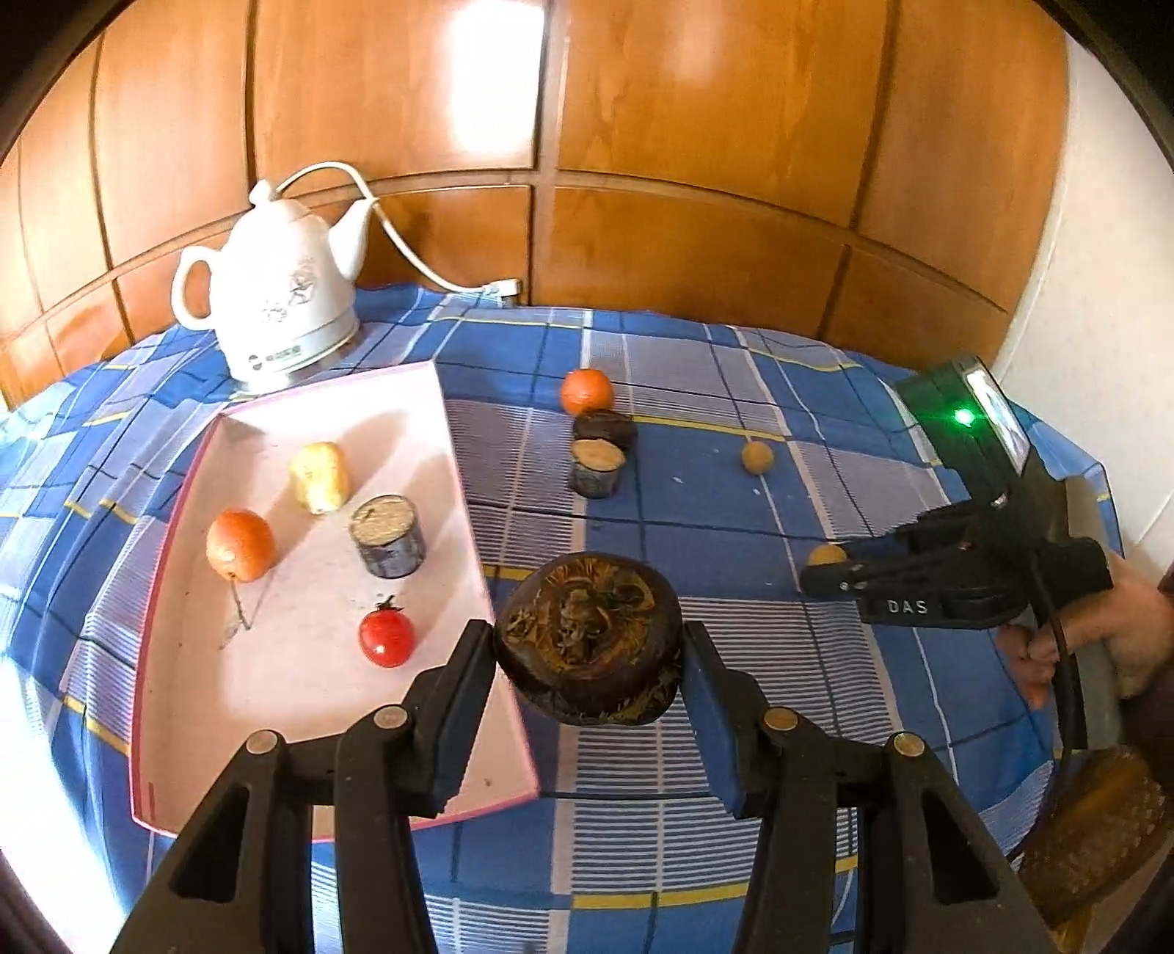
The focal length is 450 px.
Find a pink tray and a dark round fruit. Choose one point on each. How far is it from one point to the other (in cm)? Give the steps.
Pink tray: pixel (422, 471), depth ≈ 27.2 cm
Dark round fruit: pixel (587, 638), depth ≈ 10.2 cm
Gap across the image ≈ 11.6 cm
Depth gap = 27.2 - 10.2 = 17.0 cm
Straight-line distance = sqrt(gap across the image^2 + depth gap^2) = sqrt(11.6^2 + 17.0^2) = 20.6 cm
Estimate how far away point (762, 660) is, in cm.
20.9
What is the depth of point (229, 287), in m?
0.270
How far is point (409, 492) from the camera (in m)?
0.259
